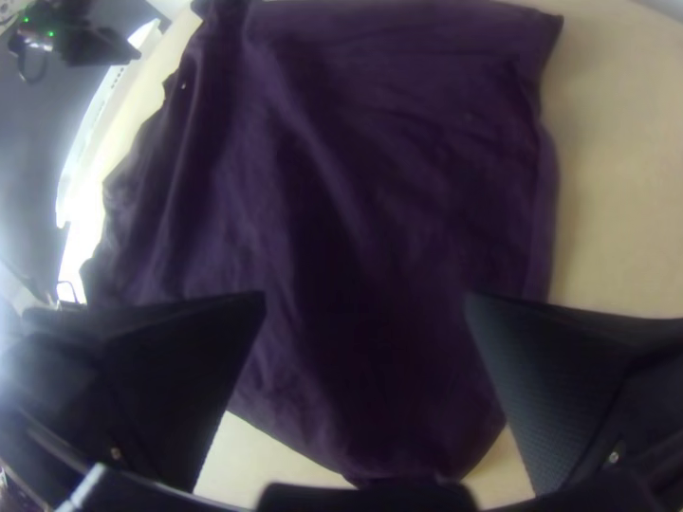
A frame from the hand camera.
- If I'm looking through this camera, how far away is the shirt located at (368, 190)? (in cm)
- About 22.0 centimeters
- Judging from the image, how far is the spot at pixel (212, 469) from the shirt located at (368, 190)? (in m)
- About 0.317 meters
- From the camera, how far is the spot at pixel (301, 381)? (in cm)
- About 20.0 centimeters
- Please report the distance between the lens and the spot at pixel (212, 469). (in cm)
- About 26.7 centimeters
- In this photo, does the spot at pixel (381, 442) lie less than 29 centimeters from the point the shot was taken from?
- Yes
